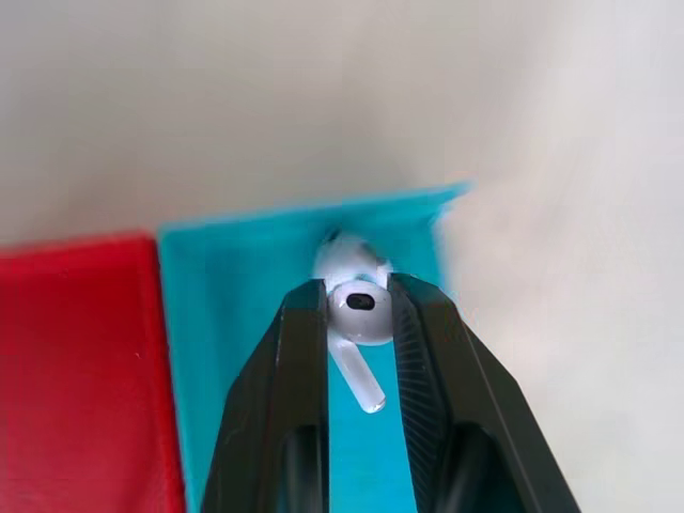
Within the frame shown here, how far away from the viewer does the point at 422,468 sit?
7.0cm

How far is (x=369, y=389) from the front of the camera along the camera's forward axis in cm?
10.6

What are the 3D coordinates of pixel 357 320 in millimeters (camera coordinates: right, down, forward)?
(5, 14, 95)

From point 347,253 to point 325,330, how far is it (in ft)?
0.140

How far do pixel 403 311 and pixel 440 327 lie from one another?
1.4 centimetres

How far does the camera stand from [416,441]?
0.072 metres

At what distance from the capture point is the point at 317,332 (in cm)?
7.0

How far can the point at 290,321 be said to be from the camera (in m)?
0.074

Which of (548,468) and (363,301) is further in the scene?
(363,301)

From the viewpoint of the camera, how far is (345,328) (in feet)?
0.314

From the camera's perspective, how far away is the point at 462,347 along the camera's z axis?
2.64 inches

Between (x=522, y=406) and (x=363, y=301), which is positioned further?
(x=363, y=301)

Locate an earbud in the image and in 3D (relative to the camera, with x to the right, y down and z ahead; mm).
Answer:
(358, 308), at (5, 12, 94)

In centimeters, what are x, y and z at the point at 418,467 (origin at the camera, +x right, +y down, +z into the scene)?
(1.4, 3.6, 7.2)

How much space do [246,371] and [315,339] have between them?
1.2cm

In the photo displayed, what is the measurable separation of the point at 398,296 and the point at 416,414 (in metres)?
0.025

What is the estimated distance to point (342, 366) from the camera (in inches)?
4.09
